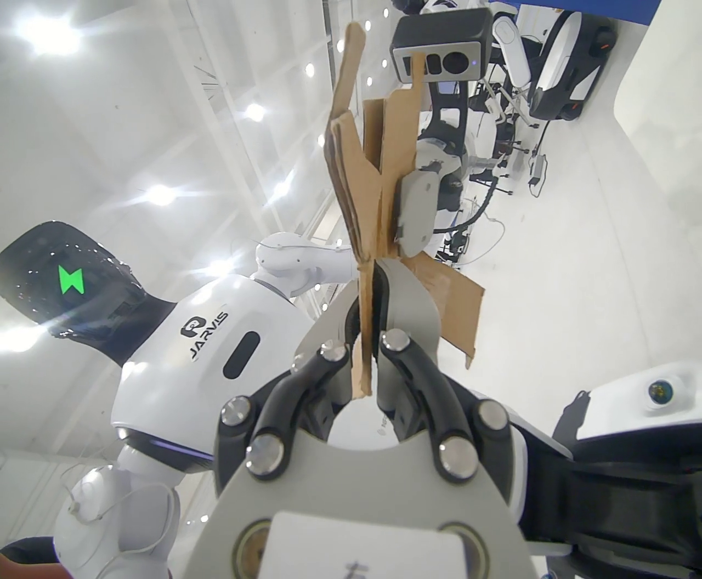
[request] What's the range from the camera to the point at <340, 368>?
[reply] The estimated depth of the point at <340, 368> from the camera is 0.3 feet.
[request] What's the range from the camera to the point at <312, 39>?
[reply] The estimated depth of the point at <312, 39> from the camera is 14.9 feet.
[request] What's the range from the camera to the point at <158, 69>?
[reply] The estimated depth of the point at <158, 69> from the camera is 10.2 feet.
[request] What's the range from the camera to the point at <205, 97>?
[reply] The estimated depth of the point at <205, 97> from the camera is 12.1 feet.
[request] What's the range from the camera to the point at <300, 220>?
[reply] The estimated depth of the point at <300, 220> from the camera is 19.3 feet.
[request] What's the range from the camera to the point at <262, 19>?
[reply] The estimated depth of the point at <262, 19> from the camera is 12.2 feet.
